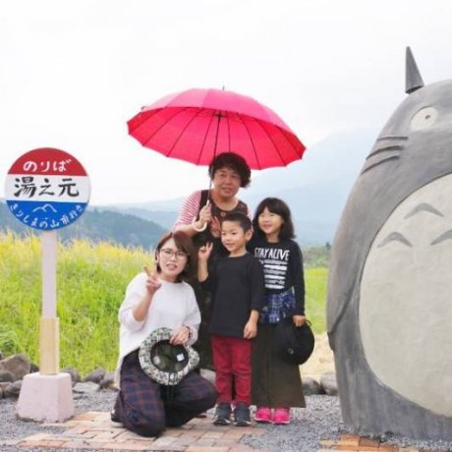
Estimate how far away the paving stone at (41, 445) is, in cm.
459.0
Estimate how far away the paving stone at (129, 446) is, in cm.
455.1
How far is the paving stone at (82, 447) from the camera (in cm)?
459.0
